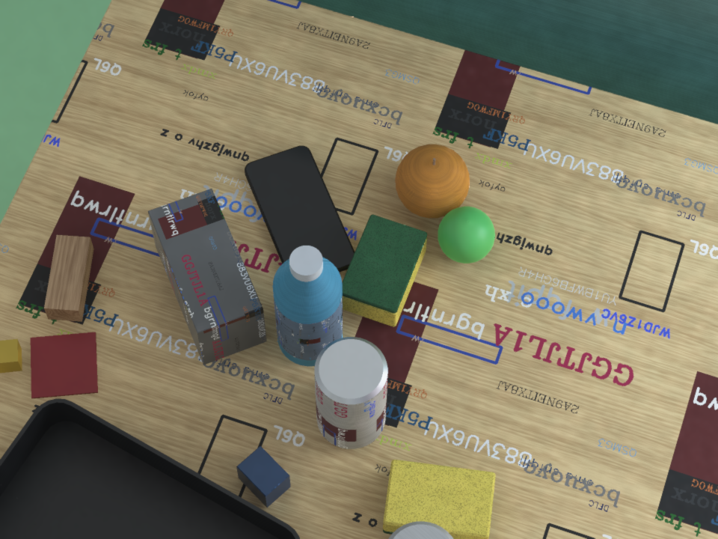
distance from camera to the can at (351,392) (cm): 155
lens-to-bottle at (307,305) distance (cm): 158
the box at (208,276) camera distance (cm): 165
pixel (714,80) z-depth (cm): 187
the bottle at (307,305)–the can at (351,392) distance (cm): 9
